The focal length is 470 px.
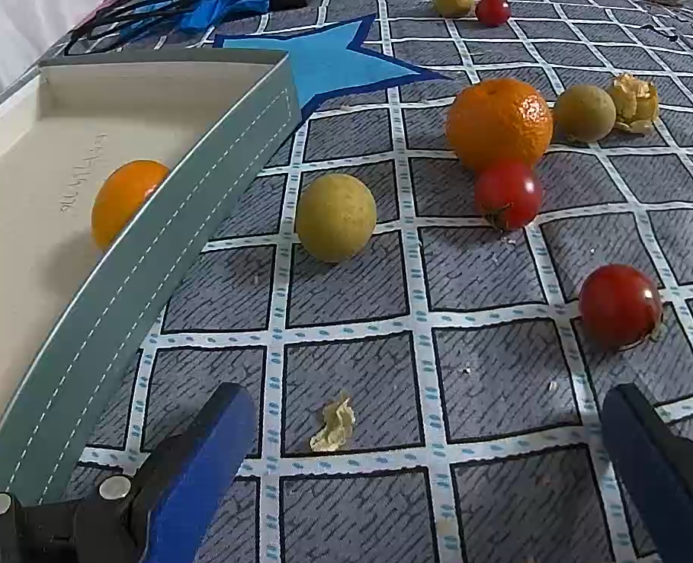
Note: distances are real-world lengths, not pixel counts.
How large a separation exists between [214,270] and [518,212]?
106 mm

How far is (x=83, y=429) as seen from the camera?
0.393ft

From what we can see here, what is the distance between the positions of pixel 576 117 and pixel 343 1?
0.772 ft

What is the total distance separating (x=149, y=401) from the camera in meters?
0.131

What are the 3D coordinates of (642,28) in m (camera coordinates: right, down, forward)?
(0.214, -0.195, 0.261)

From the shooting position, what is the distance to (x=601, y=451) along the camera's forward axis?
0.103 m

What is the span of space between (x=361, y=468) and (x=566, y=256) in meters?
0.096

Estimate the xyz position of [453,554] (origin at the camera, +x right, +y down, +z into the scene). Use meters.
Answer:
(0.022, 0.065, 0.095)

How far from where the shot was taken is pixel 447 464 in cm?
10.9

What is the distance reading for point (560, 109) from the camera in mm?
178

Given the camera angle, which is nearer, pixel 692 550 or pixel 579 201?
pixel 692 550

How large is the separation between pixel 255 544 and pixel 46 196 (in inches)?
7.48

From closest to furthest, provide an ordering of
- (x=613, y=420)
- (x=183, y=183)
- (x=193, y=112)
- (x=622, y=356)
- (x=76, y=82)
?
(x=613, y=420) < (x=622, y=356) < (x=183, y=183) < (x=193, y=112) < (x=76, y=82)

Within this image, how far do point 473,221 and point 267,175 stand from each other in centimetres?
8.7

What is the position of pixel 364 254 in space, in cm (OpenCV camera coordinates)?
(0.6, -0.9, 15.6)

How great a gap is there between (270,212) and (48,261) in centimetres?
10.0

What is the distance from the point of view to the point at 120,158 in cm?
20.4

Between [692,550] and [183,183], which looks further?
[183,183]

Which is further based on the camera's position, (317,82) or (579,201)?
(317,82)

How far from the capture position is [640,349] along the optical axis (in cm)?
11.9

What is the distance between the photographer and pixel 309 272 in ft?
0.506

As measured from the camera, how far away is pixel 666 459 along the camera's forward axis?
6.6 centimetres

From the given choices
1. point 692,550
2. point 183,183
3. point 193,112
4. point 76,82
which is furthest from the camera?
point 76,82
